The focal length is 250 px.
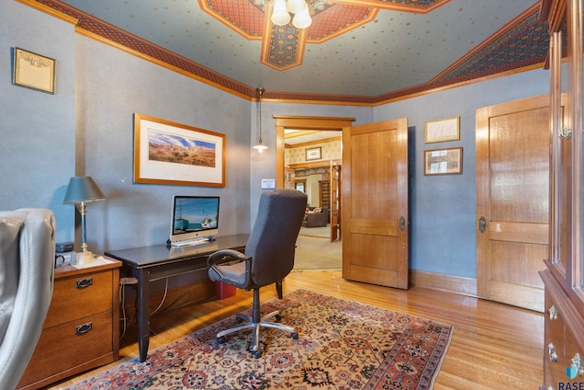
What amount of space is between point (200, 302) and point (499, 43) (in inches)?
160

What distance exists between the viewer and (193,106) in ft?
9.59

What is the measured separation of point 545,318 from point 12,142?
3.32m

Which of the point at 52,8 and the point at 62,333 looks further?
the point at 52,8

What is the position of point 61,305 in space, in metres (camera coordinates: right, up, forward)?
(-1.44, -0.70, 1.60)

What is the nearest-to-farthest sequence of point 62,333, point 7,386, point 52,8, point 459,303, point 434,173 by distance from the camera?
point 7,386, point 62,333, point 52,8, point 459,303, point 434,173

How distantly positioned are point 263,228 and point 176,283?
1.53 metres

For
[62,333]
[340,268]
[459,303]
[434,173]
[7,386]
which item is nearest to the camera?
[7,386]

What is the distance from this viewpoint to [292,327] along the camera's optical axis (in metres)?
2.10

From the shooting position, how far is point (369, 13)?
2066 millimetres

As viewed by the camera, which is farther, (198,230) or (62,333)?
(198,230)

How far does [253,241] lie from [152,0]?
1944 mm

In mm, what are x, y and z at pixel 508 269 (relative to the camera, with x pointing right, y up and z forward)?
(2349, -815, 2768)

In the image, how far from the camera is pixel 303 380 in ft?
5.29

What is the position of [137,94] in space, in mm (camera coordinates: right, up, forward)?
(-1494, 969, 2463)

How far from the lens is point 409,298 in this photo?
9.78ft

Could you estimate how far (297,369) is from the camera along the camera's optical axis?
172cm

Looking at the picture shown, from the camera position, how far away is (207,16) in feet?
6.83

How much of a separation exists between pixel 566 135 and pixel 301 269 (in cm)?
360

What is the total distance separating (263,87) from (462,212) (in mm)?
3040

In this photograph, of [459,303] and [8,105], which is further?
[459,303]

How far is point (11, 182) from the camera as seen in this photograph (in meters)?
1.73

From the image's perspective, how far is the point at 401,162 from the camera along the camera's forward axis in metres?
3.26
